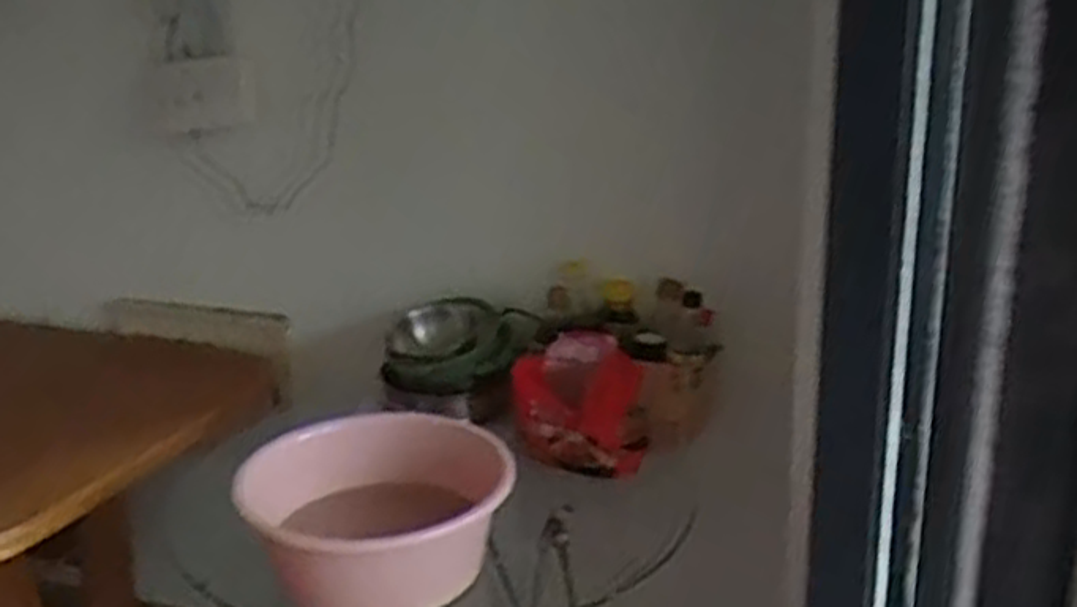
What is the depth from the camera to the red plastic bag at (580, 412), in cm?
156.8
